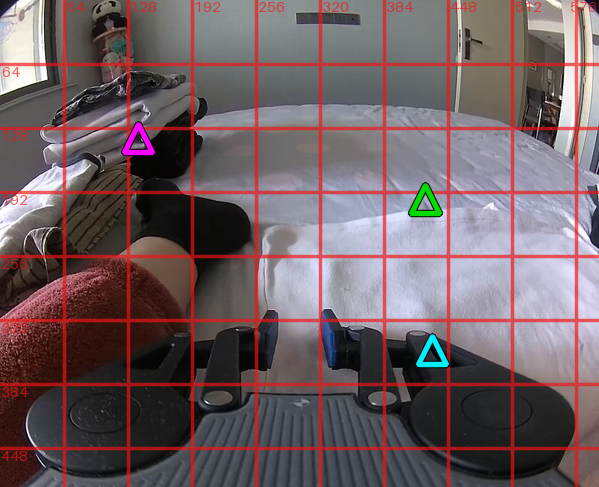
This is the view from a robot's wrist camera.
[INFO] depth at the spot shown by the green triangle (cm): 38.1
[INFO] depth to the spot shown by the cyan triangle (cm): 8.5
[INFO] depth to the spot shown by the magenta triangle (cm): 37.2
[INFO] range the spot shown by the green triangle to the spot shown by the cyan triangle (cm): 34.5
